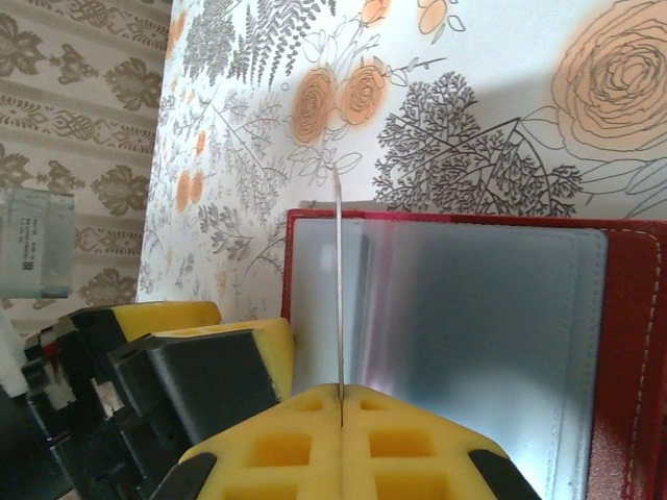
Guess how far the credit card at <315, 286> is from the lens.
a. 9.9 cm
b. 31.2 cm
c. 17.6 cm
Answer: c
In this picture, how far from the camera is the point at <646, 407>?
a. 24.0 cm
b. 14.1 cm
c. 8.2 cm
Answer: c
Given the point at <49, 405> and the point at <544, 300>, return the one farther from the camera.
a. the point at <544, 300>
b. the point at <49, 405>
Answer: b
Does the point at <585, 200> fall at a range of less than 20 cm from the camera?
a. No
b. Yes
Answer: b
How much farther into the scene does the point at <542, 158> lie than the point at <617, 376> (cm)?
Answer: 2.7 cm
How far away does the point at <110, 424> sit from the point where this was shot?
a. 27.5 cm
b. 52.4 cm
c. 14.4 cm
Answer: c
